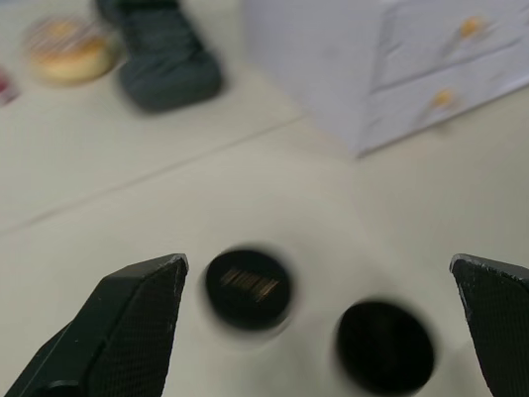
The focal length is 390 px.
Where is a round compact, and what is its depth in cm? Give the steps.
Position in the image: (69, 51)
Opposite edges: (29, 58), (107, 41)
Size in pixels = sqrt((107 - 29)^2 + (58 - 41)^2) = 80 px
Actual size: about 7.8 cm
Depth = focal length * actual size / size in pixels = 390 * 7.8 / 80 = 38.0 cm
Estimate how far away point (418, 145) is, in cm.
33.3
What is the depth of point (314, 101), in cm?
33.1
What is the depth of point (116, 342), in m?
0.063
